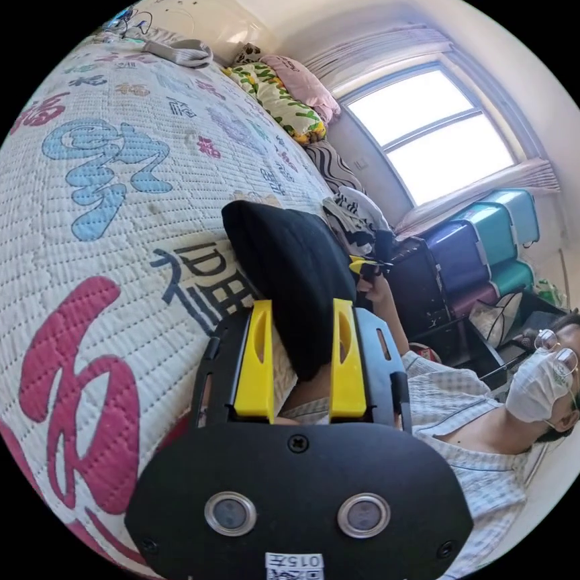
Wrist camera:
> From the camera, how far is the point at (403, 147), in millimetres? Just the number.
1474
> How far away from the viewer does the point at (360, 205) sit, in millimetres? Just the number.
636
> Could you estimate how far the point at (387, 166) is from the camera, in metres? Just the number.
1.501
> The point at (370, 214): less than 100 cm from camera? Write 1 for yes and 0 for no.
1
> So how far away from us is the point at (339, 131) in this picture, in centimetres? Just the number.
149.5
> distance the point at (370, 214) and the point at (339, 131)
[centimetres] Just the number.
161.5
